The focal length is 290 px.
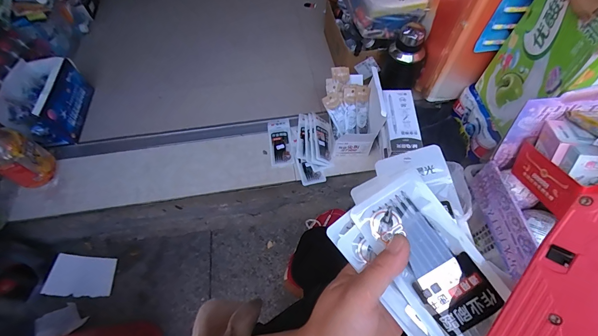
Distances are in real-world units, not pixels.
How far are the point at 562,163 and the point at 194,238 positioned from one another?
2.789 ft

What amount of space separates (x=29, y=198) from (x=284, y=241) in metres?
0.653

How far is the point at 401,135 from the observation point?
0.637 metres

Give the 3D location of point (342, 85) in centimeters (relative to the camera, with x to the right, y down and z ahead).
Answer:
(12.1, -22.9, 79.4)

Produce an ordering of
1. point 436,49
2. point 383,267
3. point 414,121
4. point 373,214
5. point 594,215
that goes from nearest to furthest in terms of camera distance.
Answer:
point 594,215 → point 383,267 → point 373,214 → point 414,121 → point 436,49

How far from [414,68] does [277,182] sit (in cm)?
48.6

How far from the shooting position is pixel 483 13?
0.599m

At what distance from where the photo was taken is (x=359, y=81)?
81.2cm

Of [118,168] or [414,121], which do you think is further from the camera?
[118,168]

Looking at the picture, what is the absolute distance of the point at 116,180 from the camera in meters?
0.751

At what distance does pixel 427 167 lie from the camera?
28.1 cm

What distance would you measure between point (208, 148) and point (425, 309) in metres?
0.712

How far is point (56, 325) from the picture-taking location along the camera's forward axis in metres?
0.720

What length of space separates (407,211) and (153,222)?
0.758 metres

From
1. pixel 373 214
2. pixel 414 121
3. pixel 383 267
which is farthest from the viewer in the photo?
pixel 414 121

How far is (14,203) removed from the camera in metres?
0.707

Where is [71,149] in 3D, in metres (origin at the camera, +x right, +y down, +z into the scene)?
(-0.619, -0.052, 0.785)

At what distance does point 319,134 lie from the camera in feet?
2.615

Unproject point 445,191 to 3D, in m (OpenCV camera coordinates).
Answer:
(0.137, 0.022, 0.270)

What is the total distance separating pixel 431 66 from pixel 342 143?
0.325 metres

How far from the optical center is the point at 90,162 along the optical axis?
77.3 centimetres

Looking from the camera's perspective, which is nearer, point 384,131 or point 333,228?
point 333,228

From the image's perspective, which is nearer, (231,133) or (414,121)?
(414,121)
